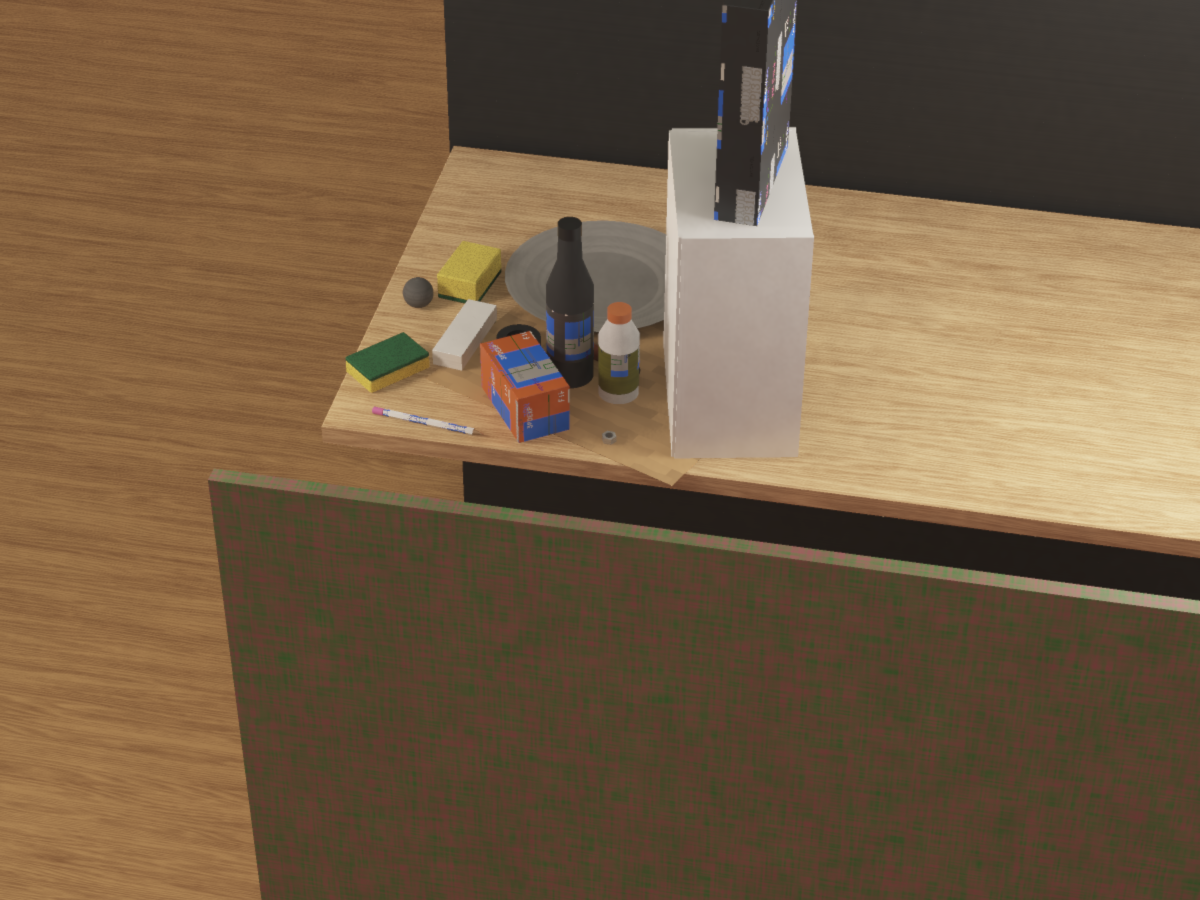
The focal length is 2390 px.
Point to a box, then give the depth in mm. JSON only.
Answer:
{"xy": [525, 386], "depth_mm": 2928}

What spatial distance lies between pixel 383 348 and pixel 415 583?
20.61 inches

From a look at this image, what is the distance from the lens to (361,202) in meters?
4.726

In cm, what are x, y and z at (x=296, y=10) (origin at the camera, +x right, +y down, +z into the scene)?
(-67.8, -98.2, 533.6)

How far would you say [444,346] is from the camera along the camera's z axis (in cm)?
307.0

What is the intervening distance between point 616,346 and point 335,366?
1.435 metres

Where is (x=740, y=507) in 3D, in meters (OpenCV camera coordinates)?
(0.225, 0.092, 3.834)

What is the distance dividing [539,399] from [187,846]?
3.114ft

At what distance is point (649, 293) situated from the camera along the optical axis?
319.7cm

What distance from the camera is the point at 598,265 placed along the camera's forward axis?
3248 mm

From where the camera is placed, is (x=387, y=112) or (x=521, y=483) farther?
(x=387, y=112)

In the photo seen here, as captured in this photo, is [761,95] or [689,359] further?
[689,359]

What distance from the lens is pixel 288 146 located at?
4.888 m

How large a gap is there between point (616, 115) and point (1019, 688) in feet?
4.009

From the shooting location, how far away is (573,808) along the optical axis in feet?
9.195

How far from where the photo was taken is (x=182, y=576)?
12.673ft

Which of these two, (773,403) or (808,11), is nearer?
(773,403)

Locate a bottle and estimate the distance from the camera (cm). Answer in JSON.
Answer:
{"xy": [570, 308], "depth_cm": 296.2}

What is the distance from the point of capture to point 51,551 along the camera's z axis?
390.9cm
